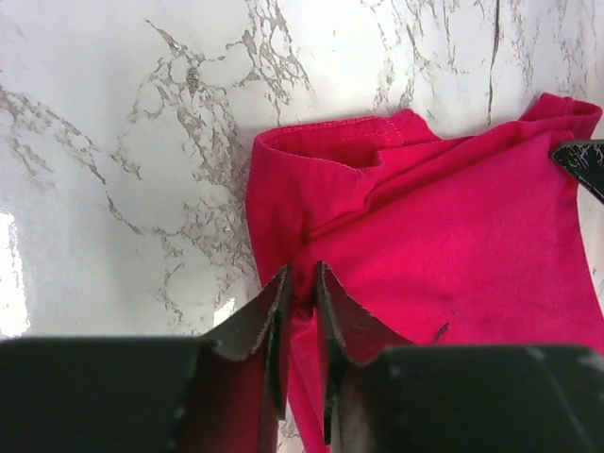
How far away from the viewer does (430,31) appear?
19.9 centimetres

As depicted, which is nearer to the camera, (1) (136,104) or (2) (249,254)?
(1) (136,104)

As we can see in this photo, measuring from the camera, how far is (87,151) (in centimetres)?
12.8

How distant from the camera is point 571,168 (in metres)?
0.236

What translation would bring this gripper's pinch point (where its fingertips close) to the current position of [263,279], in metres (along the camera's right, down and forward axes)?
(-0.018, 0.004, 0.014)

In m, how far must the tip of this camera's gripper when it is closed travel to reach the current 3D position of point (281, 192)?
0.034

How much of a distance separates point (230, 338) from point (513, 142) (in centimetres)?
22.2

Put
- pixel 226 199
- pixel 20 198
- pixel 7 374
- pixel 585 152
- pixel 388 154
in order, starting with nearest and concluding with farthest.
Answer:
1. pixel 7 374
2. pixel 20 198
3. pixel 226 199
4. pixel 388 154
5. pixel 585 152

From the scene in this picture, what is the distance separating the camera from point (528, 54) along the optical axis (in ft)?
0.801

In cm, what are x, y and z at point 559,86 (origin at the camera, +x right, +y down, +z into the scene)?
(18.4, -10.3, 26.7)

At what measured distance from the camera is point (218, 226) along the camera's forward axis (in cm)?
15.6

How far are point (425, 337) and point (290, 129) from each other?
121mm

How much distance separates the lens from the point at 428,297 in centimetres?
18.4

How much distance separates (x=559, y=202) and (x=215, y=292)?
0.231 meters

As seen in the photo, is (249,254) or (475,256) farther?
(475,256)

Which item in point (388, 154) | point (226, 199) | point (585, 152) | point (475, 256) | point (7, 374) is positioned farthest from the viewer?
point (585, 152)

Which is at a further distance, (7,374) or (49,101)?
(49,101)

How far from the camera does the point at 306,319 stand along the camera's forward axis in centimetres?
15.1

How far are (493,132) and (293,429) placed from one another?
202 millimetres

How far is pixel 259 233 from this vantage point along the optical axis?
15.9cm

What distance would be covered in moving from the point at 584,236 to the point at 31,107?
0.391 m

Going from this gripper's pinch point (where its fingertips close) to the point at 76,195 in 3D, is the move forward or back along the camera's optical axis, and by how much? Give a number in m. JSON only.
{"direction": "back", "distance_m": 0.021}

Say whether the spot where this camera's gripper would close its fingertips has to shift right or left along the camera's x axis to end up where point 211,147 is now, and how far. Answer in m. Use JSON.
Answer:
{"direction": "left", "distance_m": 0.037}

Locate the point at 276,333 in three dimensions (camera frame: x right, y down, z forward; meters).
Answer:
(-0.007, 0.024, 0.084)

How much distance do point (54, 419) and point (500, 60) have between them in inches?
10.81

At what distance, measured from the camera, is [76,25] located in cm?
12.2

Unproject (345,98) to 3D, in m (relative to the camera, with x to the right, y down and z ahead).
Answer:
(0.019, -0.062, 0.178)
